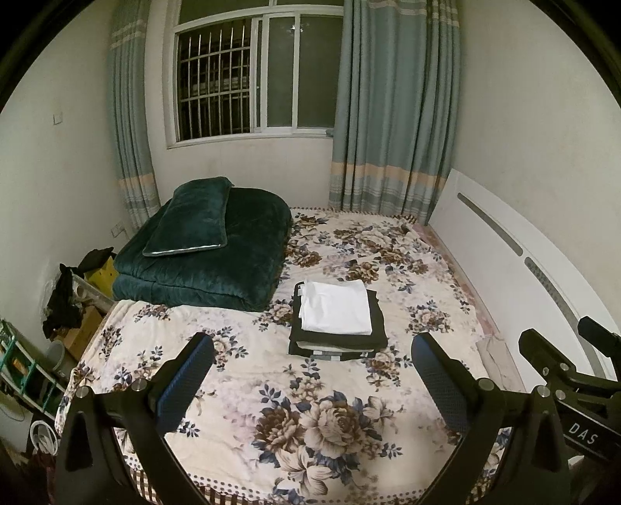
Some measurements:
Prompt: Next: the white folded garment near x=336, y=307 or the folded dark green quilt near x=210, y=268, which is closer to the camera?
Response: the white folded garment

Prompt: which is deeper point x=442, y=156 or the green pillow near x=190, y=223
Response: point x=442, y=156

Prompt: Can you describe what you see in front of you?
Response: I see a bedroom with a flower-patterned bed, a folded green quilt and pillow on it, a small stack of folded fabric in the middle, and a curtained window behind.

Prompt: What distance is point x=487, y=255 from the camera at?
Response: 1.095 meters

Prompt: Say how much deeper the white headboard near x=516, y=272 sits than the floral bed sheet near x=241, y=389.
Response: 0.176 meters

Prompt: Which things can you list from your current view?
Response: There is a bed with a floral cover, a pillow, a folded quilt, a stack of folded fabric, a headboard, curtains and a barred window.

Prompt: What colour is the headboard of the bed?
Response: The headboard is white.

